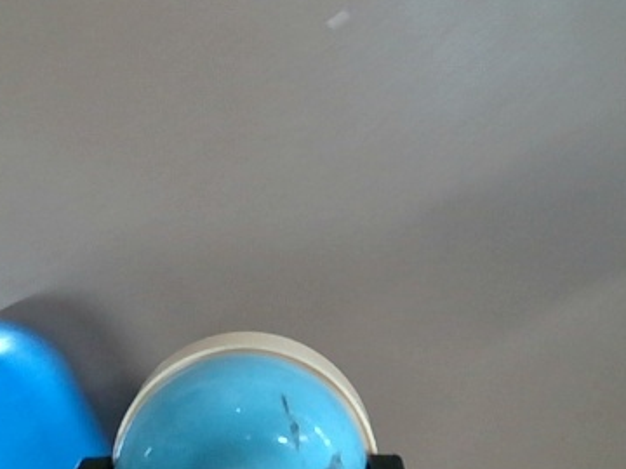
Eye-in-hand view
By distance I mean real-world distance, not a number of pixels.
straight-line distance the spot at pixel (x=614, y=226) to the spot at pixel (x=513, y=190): 4.8cm.
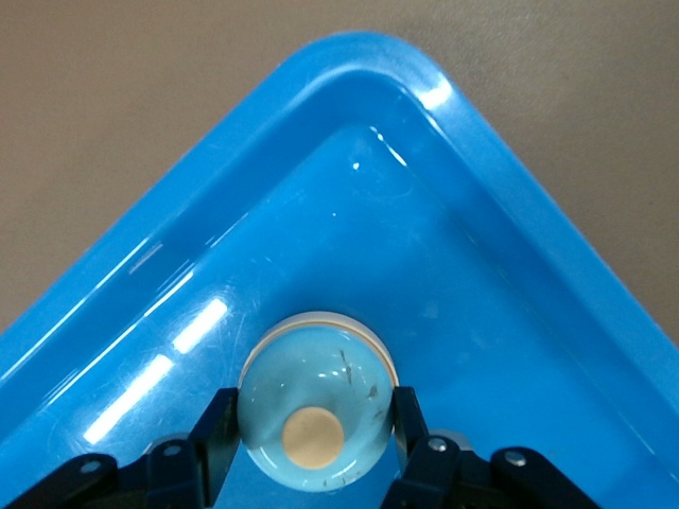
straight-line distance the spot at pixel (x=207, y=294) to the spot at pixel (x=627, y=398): 17.6cm.
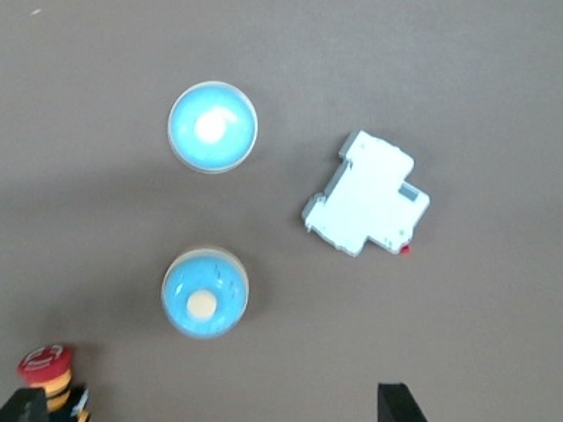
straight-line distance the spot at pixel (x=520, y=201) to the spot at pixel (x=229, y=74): 23.4cm.
